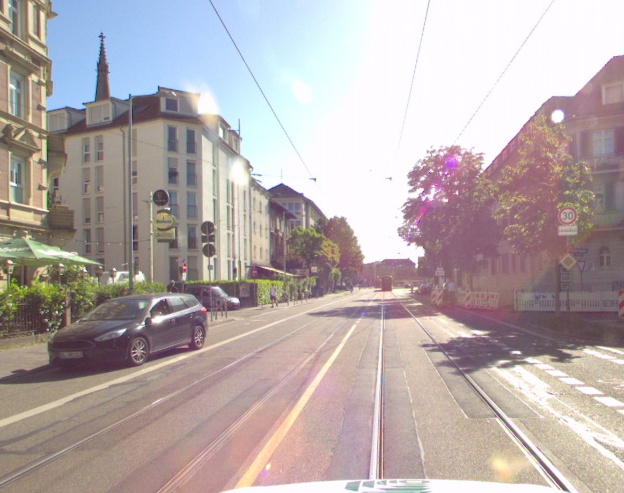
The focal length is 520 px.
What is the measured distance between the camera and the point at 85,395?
823 centimetres

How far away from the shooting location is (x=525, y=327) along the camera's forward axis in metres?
16.9

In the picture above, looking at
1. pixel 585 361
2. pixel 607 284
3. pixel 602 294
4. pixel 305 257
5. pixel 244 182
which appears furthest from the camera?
pixel 305 257

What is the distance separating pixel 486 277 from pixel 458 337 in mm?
40502

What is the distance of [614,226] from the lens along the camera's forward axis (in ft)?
90.6

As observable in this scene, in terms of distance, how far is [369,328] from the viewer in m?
17.9

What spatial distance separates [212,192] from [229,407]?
43733mm

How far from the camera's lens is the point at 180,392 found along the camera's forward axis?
799cm

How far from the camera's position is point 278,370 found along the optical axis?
9727 millimetres

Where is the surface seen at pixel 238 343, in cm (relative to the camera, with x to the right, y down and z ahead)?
(-195, 270, 1483)

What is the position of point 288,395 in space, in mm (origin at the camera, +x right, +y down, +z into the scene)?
(-286, 2083, 7344)

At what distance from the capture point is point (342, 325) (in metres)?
19.5

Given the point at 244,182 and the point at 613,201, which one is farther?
the point at 244,182

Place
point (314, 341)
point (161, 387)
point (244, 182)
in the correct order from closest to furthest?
point (161, 387)
point (314, 341)
point (244, 182)

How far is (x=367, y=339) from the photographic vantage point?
14.3m

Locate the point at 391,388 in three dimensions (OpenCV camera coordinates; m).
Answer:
(1.21, 2.08, 7.49)

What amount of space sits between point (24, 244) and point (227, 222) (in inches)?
1319

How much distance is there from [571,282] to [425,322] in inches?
631

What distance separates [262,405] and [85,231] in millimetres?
47260

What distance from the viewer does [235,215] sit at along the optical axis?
5633 centimetres

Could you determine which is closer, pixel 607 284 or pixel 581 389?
pixel 581 389

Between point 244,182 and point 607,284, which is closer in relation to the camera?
point 607,284

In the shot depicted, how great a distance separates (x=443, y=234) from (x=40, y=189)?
93.4 feet
